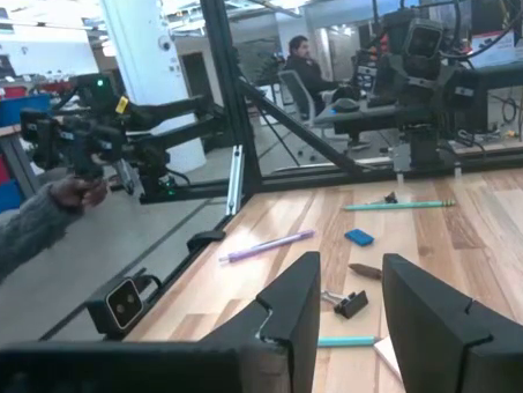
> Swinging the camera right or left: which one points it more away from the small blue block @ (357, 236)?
left
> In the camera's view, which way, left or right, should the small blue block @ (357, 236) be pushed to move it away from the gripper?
right
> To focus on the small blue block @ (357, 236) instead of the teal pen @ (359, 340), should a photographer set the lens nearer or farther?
farther
